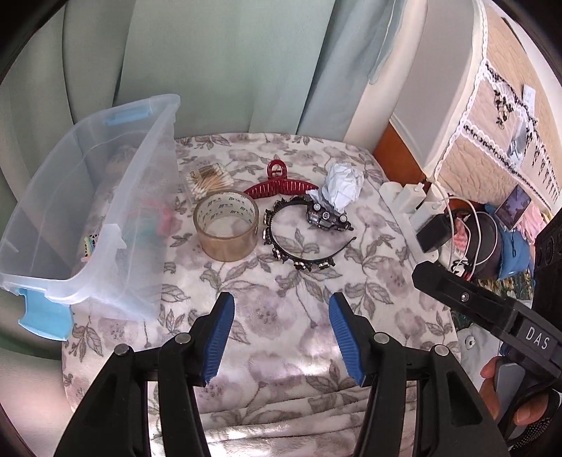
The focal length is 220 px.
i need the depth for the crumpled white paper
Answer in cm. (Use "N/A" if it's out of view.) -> 28.7
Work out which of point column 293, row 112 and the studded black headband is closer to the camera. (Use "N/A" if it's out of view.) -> studded black headband
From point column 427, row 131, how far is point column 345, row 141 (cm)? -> 24.6
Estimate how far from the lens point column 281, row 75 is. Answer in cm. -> 31.1
